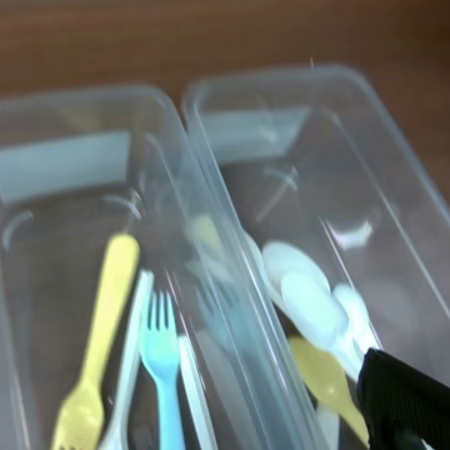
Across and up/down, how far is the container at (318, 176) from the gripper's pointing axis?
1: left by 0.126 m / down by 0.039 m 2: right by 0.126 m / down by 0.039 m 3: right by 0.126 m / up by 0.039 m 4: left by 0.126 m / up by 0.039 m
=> 2
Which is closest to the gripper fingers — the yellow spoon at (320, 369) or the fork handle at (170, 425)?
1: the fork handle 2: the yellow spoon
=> 1
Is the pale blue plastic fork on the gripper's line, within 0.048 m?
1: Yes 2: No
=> 2
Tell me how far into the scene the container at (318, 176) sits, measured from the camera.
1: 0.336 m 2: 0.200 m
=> 1
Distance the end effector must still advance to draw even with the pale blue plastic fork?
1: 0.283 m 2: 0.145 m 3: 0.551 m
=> 2
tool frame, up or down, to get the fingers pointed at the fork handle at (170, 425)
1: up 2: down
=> 2
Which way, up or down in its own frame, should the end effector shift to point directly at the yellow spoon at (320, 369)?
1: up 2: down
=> 2
